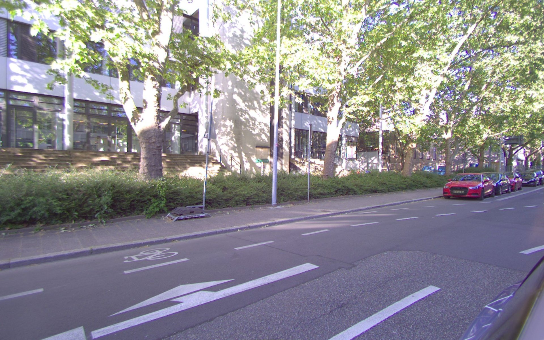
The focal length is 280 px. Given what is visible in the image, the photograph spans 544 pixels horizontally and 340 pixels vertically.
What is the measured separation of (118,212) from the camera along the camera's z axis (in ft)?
24.8

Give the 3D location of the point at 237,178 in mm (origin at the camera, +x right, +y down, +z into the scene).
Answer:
(-1271, 454, 11368)

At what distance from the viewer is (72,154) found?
1366 cm

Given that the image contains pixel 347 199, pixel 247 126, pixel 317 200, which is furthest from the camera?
pixel 247 126

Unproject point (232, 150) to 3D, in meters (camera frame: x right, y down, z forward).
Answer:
(-2.45, -1.07, 19.14)

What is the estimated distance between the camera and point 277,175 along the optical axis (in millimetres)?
10560

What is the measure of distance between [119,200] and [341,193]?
390 inches

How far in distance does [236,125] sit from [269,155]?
3466 mm

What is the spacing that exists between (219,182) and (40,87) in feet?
44.9

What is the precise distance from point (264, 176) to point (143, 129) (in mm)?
5328

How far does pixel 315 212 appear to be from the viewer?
9.54 m

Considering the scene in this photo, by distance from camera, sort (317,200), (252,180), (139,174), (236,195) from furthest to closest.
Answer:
(317,200) > (252,180) > (236,195) > (139,174)

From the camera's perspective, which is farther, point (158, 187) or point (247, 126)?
point (247, 126)

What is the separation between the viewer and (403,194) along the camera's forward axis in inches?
618

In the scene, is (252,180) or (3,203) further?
(252,180)

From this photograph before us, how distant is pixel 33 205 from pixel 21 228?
0.49 metres

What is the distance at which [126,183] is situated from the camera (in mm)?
7974

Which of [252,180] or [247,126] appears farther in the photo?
[247,126]

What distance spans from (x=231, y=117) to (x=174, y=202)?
1147cm

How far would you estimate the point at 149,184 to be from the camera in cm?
821

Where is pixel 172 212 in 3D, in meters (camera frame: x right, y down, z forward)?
(-2.74, 1.27, 8.04)

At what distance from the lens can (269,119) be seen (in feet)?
68.9

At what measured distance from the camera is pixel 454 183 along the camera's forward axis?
1528 cm
